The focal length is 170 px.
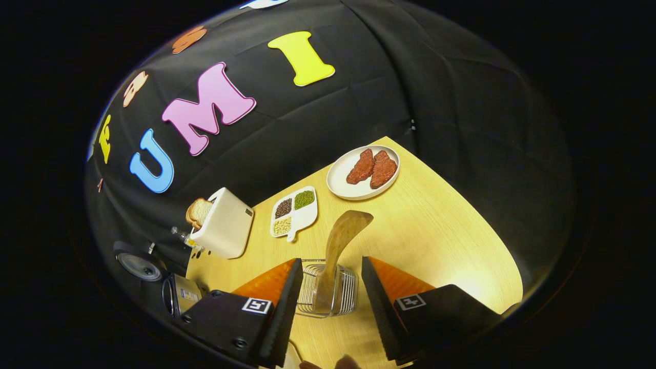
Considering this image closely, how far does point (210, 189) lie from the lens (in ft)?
2.010

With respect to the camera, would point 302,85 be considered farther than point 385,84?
No

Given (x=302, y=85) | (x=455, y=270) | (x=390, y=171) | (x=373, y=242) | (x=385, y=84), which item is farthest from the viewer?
(x=385, y=84)

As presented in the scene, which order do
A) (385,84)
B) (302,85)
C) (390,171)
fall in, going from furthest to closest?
(385,84) → (302,85) → (390,171)

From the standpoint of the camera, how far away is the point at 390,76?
0.528 m

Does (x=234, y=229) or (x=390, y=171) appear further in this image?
(x=234, y=229)

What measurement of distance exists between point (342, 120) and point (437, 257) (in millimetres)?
620

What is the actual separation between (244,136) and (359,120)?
1.558 feet

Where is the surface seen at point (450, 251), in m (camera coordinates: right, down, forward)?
(0.197, 0.117, 0.196)

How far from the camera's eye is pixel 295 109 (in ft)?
1.783

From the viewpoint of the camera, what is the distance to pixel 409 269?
214 mm

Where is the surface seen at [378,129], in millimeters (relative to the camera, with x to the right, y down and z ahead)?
(225, -308, 684)

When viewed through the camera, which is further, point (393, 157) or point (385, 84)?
point (385, 84)

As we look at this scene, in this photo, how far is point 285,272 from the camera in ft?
0.357

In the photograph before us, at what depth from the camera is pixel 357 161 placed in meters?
0.480

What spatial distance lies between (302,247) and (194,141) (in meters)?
0.625

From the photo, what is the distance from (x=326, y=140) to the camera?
65.2 cm

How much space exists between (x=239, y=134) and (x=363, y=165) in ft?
1.571

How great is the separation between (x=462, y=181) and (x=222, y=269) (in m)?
1.112

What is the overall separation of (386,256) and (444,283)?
0.397 feet

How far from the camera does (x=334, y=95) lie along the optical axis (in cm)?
54.6

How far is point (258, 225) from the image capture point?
0.500 m

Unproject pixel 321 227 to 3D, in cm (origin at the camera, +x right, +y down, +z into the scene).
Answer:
(-2.0, 10.1, 37.5)
